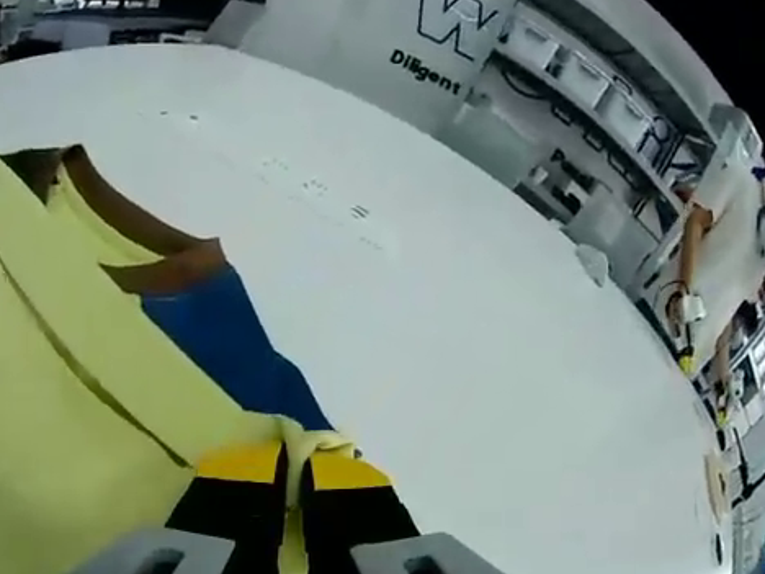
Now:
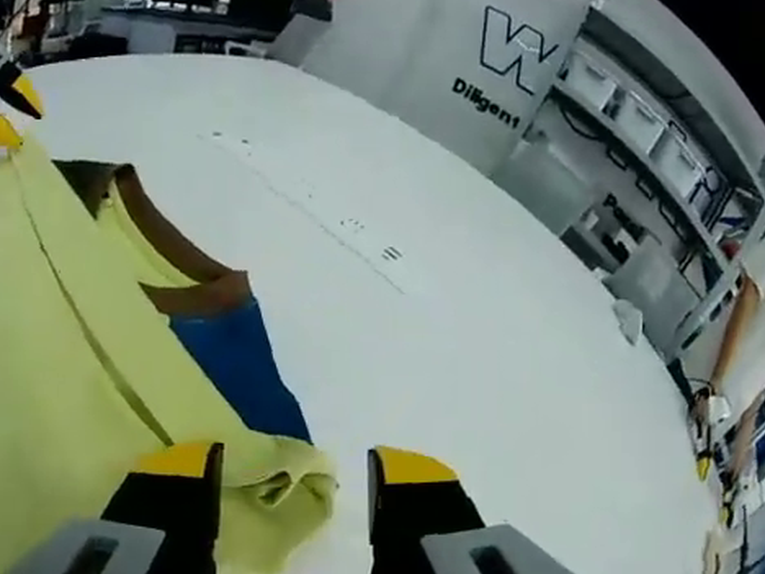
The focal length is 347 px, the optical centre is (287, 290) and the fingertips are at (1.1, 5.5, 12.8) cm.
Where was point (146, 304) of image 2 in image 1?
[113, 289]
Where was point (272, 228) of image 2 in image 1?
[234, 196]
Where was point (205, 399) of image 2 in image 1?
[196, 383]
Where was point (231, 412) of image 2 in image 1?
[223, 395]
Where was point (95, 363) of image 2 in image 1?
[60, 364]
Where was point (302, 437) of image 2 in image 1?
[306, 411]
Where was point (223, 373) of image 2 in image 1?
[207, 352]
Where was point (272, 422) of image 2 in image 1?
[270, 399]
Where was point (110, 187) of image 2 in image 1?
[58, 171]
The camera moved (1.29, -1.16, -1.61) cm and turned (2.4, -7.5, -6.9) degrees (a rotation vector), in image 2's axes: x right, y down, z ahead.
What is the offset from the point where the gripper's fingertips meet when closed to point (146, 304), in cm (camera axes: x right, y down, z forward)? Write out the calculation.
Same point in image 1: (113, 289)
Lens distortion: too large to triangulate
Depth ≈ 16.5 cm
Right of the camera ≈ -7.2 cm
Down from the camera ≈ 0.8 cm
Offset = (right, down, depth) − fingertips = (-7.2, 0.8, 16.5) − (1.1, 5.5, 12.8) = (-8.3, -4.7, 3.7) cm
Between the fingers? no
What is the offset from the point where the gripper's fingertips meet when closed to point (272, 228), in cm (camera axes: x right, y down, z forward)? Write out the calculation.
Same point in image 1: (234, 196)
Lens distortion: too large to triangulate
Depth ≈ 26.1 cm
Right of the camera = (x − centre x) × depth / focal length = (272 − 287) × 26.1 / 347 = -1.1 cm
Down from the camera = (y − centre y) × depth / focal length = (228 − 290) × 26.1 / 347 = -4.7 cm
Offset = (right, down, depth) − fingertips = (-1.1, -4.7, 26.1) − (1.1, 5.5, 12.8) = (-2.2, -10.2, 13.3) cm
Between the fingers? no
